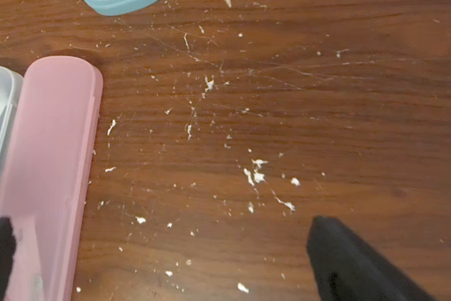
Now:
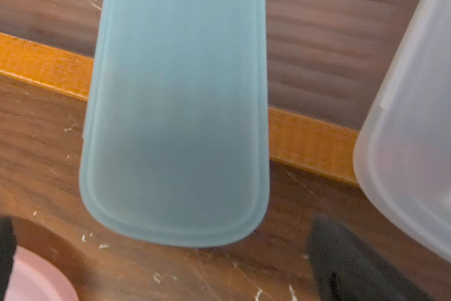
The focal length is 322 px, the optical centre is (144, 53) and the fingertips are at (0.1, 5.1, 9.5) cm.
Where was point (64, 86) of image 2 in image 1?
out of view
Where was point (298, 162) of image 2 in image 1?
out of view
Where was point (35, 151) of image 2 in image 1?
[64, 18]
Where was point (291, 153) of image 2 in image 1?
out of view
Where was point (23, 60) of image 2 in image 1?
out of view
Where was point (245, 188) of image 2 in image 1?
out of view
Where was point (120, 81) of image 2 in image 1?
out of view
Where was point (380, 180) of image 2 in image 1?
out of view
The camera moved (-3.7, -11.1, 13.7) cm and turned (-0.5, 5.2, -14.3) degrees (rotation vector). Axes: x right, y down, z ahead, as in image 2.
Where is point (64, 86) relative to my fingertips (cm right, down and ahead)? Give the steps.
Match in image 1: out of view, so can't triangulate
Depth by eye ≈ 16.6 cm
Right of the camera = (x − centre x) × depth / focal length = (64 − 144) × 16.6 / 322 = -4.1 cm
Down from the camera = (y − centre y) × depth / focal length = (86 − 53) × 16.6 / 322 = 1.7 cm
Offset = (right, down, depth) − fingertips = (-4.1, 1.7, 16.6) − (0.1, 5.1, 9.5) = (-4.2, -3.4, 7.1) cm
Between the fingers? no
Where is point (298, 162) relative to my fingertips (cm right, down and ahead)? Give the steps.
Match in image 1: out of view, so can't triangulate
Depth by eye ≈ 13.6 cm
Right of the camera ≈ 6.5 cm
Down from the camera ≈ 4.3 cm
Offset = (right, down, depth) − fingertips = (6.5, 4.3, 13.6) − (0.1, 5.1, 9.5) = (6.4, -0.8, 4.1) cm
Between the fingers? no
